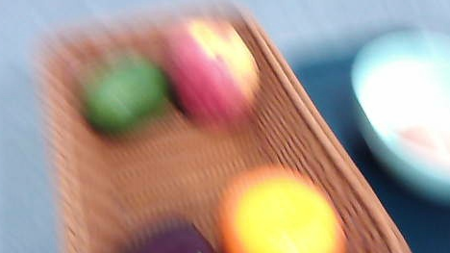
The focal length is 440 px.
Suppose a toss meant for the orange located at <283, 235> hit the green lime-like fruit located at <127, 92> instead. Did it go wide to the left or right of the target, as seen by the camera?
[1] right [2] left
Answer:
[2] left
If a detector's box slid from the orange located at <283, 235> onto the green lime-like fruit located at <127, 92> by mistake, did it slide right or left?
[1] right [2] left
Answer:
[2] left
